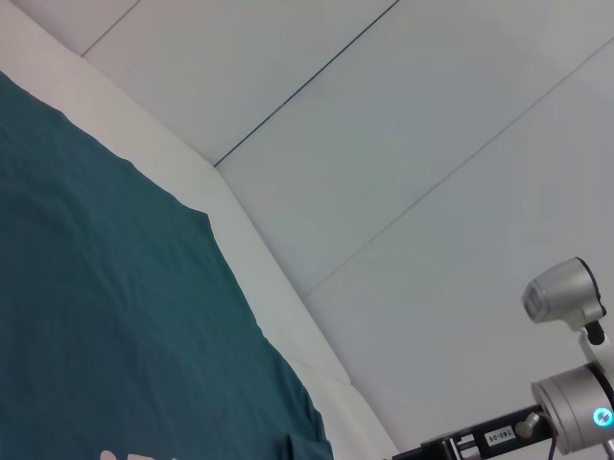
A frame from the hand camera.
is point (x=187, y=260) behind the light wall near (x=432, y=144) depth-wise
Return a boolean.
False
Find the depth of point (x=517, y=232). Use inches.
The camera is 35.9 in from point (x=517, y=232).
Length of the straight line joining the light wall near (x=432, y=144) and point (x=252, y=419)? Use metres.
Roughly 0.661 m in a straight line.
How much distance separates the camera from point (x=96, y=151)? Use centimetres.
Roughly 66.9 cm.
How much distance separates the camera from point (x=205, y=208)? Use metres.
Roughly 0.931 m from the viewpoint.
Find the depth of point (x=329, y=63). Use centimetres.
117.8 cm, roughly.
